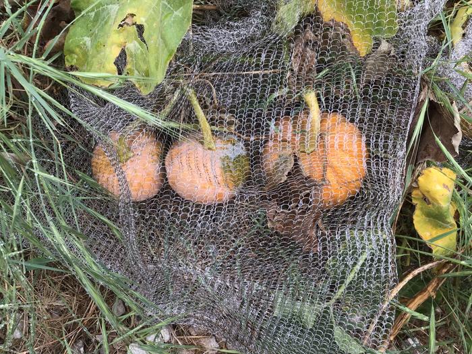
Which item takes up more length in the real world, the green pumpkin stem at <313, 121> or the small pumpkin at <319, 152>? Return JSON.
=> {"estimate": "small pumpkin"}
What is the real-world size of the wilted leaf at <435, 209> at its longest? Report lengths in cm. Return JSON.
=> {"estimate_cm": 15}
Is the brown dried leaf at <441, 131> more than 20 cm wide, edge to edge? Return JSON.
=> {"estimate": false}
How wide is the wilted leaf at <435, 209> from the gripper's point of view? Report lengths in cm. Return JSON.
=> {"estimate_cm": 7}
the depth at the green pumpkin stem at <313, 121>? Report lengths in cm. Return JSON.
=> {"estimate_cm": 111}
